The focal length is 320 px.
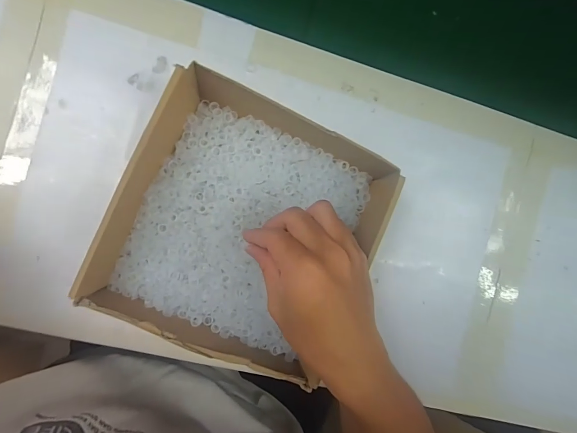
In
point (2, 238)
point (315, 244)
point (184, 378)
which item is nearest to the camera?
point (315, 244)

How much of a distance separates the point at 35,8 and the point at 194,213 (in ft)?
0.771

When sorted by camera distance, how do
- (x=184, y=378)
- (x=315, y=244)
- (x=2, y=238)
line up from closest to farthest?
1. (x=315, y=244)
2. (x=2, y=238)
3. (x=184, y=378)

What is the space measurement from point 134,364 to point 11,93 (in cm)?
29.1

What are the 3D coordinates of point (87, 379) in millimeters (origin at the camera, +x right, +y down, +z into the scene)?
(-182, 147, 294)

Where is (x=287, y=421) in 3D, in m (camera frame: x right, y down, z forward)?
(-0.001, 0.284, 0.452)

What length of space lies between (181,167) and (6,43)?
19.5 cm

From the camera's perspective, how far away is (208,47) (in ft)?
1.042

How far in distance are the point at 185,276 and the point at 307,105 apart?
0.207 meters

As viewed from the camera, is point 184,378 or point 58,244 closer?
point 58,244

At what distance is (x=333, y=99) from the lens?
33.3 centimetres

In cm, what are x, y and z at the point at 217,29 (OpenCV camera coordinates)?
(-6.9, -18.3, 31.8)

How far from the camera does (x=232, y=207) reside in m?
0.301

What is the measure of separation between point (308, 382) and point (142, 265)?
17.5cm

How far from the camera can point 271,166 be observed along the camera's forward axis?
0.307m

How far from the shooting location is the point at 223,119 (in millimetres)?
309

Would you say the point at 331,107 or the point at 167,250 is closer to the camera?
the point at 167,250

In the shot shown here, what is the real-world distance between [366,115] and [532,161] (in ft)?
0.658

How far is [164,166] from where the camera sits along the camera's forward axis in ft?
0.959

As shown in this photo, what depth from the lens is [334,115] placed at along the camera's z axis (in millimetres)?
339

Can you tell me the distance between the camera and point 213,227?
30.2 cm

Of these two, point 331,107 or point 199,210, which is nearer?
point 199,210

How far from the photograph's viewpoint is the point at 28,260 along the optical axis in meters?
0.293
